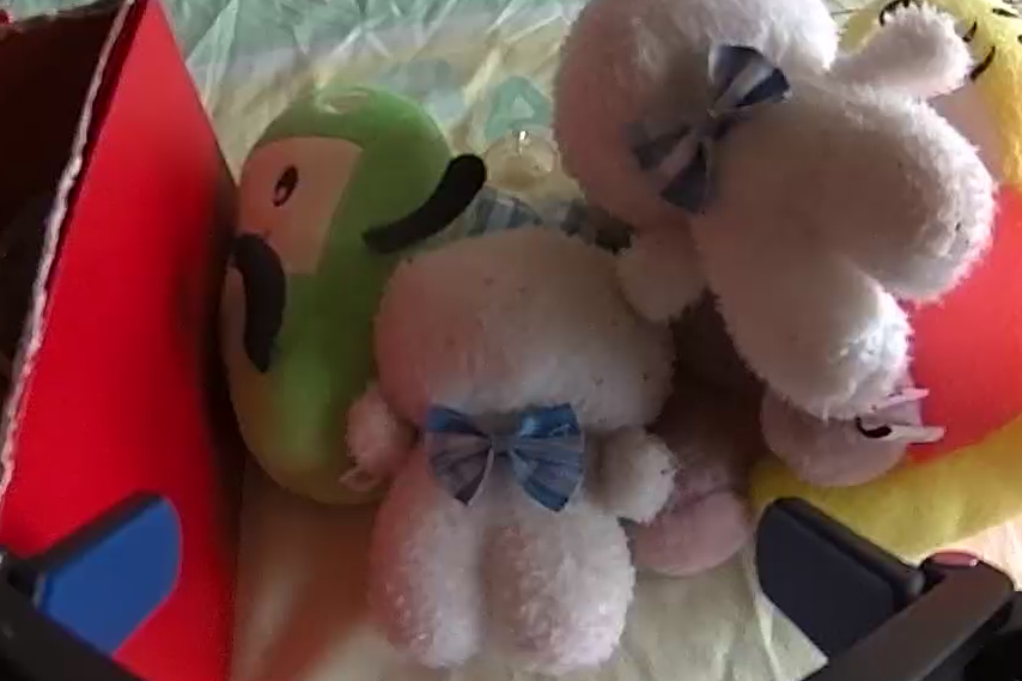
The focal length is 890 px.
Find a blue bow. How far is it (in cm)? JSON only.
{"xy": [509, 435], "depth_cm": 21.9}
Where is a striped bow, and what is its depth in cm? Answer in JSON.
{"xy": [743, 85], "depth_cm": 18.7}
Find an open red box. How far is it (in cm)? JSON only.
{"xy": [138, 255], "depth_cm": 21.8}
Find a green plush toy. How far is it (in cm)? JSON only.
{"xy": [317, 280], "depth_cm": 24.3}
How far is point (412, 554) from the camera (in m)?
0.217
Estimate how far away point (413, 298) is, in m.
0.223
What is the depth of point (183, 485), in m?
0.231
